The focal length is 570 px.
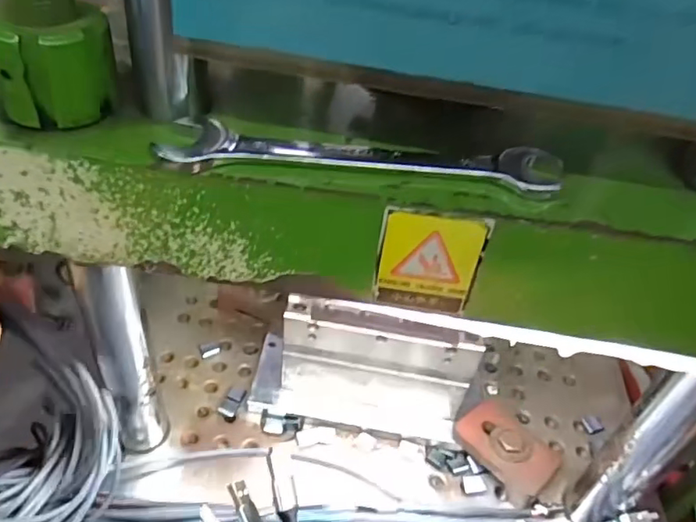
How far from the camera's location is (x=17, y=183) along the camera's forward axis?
251 millimetres

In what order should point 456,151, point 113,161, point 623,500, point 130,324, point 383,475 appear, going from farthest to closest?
point 383,475, point 623,500, point 130,324, point 456,151, point 113,161

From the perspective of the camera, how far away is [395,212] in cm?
23.8

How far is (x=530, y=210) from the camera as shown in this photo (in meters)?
0.24

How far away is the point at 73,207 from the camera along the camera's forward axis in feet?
0.84

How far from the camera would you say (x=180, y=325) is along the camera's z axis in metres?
0.55

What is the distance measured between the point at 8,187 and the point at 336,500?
1.058ft

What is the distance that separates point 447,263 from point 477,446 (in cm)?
26.1

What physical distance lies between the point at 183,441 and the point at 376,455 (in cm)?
15.8

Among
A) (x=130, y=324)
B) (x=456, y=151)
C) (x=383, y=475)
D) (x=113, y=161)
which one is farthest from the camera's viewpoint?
(x=383, y=475)

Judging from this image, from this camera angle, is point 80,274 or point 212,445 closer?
point 80,274

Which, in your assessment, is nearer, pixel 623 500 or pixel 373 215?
pixel 373 215

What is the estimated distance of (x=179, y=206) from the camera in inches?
9.80

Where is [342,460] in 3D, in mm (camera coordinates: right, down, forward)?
(-5, 161, 463)

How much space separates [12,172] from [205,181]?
90mm

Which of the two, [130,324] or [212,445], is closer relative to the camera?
[130,324]

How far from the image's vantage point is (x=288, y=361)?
18.11 inches

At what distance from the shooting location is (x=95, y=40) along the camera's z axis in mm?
241

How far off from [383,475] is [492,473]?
85 mm

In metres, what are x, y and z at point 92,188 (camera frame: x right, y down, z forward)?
(-0.113, -0.032, 0.246)

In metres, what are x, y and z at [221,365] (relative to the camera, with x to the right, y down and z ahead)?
(-0.118, 0.096, 0.524)

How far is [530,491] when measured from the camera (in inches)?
17.50

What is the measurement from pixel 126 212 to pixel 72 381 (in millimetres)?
195
